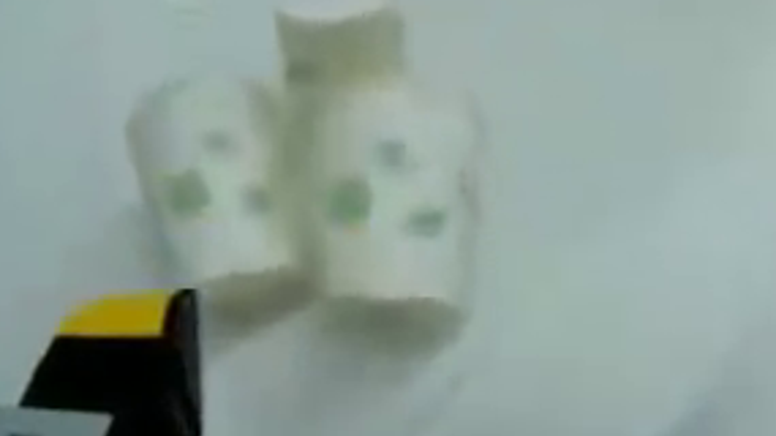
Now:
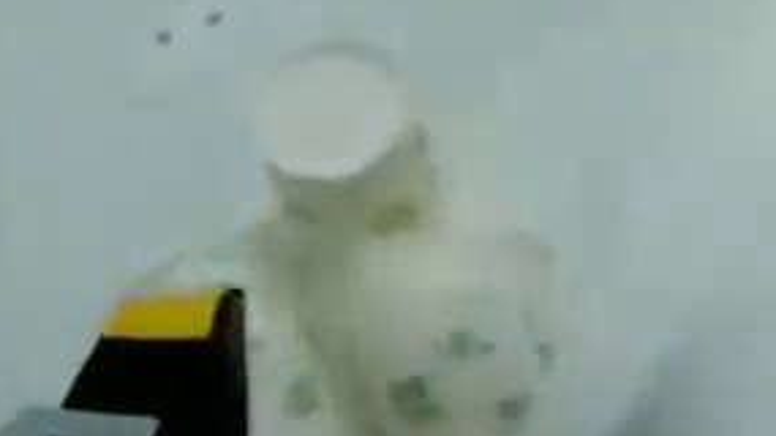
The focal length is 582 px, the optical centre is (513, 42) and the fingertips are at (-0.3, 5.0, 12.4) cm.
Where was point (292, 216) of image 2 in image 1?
[294, 80]
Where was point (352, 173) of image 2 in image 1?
[343, 27]
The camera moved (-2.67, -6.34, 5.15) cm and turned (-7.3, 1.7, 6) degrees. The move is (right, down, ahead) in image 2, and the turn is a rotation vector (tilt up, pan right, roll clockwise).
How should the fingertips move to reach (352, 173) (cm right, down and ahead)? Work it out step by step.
Match in image 1: (343, 27)
Lens distortion: small
Without the rotation = (343, 27) rotated by (7.3, -1.7, -6) degrees = (318, -29)
Parallax in y = -29 − 173 = -202 px
Pixels from centre = -29 − 42 = -71 px
Depth = (focal length × move down − pixels from centre × move ahead) ÷ parallax = (582 × (-6.34) − (-71) × 5.15) ÷ (-202) = (-3689.88 − (-365.65)) ÷ (-202) = -3324.23 ÷ (-202) = 16.5 cm
Right of the camera ≈ -4.8 cm
Down from the camera ≈ 3.8 cm
Offset = (right, down, depth) − fingertips = (-4.8, 3.8, 16.5) − (-0.3, 5.0, 12.4) = (-4.5, -1.2, 4.1) cm
Would closing now pinch that exact spot? no
